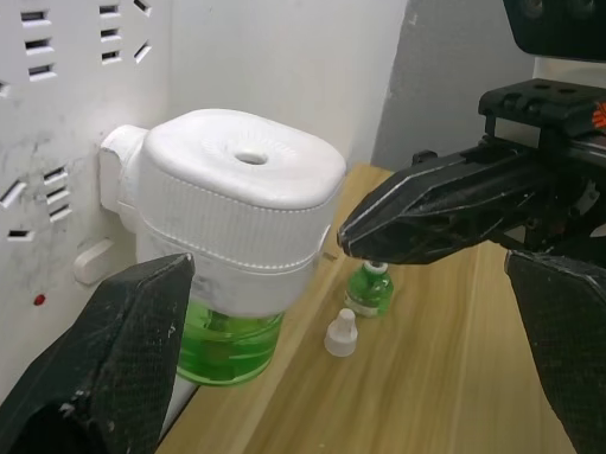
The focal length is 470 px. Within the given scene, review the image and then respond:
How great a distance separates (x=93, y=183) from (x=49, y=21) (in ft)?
0.184

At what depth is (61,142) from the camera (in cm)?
14.5

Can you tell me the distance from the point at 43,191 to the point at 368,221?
0.101m

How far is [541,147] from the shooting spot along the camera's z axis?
15.6 cm

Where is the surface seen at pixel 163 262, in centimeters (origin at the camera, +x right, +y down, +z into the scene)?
(-2.8, 0.7, 9.4)

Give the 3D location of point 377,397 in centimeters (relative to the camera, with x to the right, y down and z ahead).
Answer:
(5.8, 13.2, 35.8)

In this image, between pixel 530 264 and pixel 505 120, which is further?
pixel 505 120

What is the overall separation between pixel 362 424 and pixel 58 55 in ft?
0.992

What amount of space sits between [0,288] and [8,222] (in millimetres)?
22

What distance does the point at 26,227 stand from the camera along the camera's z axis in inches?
5.70

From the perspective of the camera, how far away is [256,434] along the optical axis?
32.4 cm

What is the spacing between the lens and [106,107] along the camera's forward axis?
0.518 feet

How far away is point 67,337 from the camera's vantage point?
0.222 ft

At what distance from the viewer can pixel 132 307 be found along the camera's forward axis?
72 mm

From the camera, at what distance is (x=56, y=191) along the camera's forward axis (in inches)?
5.96

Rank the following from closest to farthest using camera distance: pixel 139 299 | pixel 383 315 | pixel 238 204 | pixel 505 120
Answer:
pixel 139 299
pixel 238 204
pixel 505 120
pixel 383 315

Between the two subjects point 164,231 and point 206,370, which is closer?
point 164,231

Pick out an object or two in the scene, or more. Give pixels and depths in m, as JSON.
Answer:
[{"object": "small white cap", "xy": [342, 332], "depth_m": 0.386}, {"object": "green bottle", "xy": [225, 336], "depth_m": 0.166}]
